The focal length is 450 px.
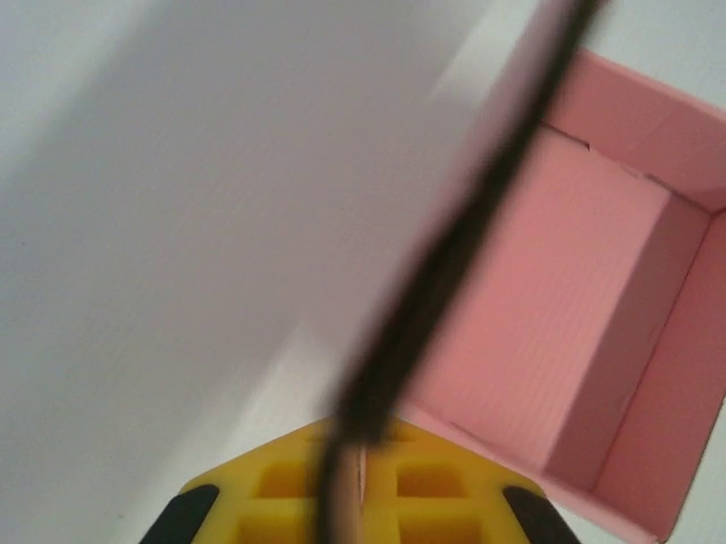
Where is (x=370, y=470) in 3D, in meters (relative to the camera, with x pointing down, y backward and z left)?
(0.030, -0.067, -0.002)

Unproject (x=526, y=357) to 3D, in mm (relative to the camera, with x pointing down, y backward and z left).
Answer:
(38, -197, -74)

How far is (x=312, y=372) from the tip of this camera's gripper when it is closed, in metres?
0.105

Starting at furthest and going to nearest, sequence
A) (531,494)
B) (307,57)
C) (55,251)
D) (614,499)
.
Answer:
(307,57) → (55,251) → (614,499) → (531,494)

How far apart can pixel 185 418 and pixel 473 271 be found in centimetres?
14.1

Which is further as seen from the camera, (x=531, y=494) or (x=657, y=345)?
(x=657, y=345)

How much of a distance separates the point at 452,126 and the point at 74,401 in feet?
0.703

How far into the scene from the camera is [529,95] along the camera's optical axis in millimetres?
236

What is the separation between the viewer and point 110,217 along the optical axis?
0.197m

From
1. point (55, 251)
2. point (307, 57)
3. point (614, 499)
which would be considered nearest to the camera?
point (614, 499)

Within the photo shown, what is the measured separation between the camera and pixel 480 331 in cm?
19.9

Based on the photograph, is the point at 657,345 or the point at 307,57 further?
the point at 307,57

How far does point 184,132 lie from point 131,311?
87mm

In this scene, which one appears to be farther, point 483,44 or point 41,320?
point 483,44

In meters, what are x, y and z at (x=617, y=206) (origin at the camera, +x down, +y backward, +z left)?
(-0.032, -0.215, -0.126)

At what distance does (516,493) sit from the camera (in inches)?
2.41

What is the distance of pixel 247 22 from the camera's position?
22.6 centimetres

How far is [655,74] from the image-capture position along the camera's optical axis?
0.803ft

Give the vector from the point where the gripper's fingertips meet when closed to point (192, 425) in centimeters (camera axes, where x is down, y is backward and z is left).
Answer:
(3.0, -9.2, 7.2)

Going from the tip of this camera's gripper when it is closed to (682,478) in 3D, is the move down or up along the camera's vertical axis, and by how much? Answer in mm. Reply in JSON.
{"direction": "down", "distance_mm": 37}

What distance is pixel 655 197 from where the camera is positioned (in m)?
0.216

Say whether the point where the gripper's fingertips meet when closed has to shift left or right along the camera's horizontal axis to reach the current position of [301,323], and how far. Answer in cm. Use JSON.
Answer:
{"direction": "left", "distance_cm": 2.8}

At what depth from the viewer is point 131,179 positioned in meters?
0.202

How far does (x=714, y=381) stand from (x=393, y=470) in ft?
0.505

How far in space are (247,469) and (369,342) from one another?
0.446 ft

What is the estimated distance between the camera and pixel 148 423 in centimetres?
18.3

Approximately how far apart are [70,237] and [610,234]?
24.8 centimetres
